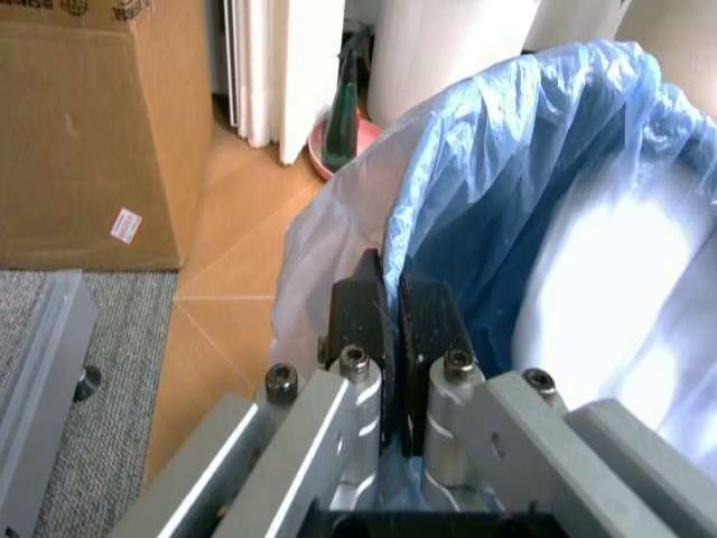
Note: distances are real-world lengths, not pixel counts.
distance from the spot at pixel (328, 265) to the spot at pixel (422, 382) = 8.1 cm
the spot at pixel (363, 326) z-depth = 10.1 cm
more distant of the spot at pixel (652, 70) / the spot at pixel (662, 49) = the spot at pixel (662, 49)
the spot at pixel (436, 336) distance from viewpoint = 9.7 cm
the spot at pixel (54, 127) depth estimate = 44.4 cm
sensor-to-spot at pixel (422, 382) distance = 9.3 cm
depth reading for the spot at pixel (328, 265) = 16.5 cm
